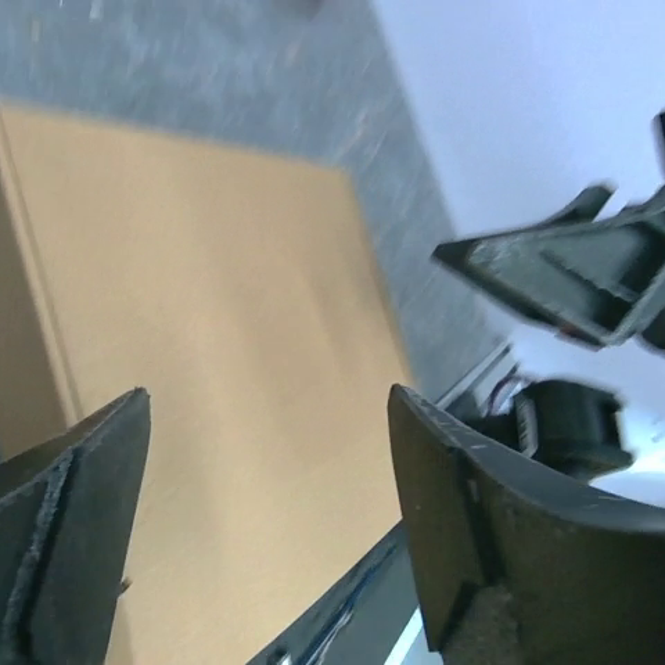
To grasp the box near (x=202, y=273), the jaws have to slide left.
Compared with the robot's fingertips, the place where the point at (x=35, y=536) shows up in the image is lower.
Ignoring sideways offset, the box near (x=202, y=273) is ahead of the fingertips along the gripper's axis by 0.103 m.
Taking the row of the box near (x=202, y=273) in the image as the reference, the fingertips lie below it.
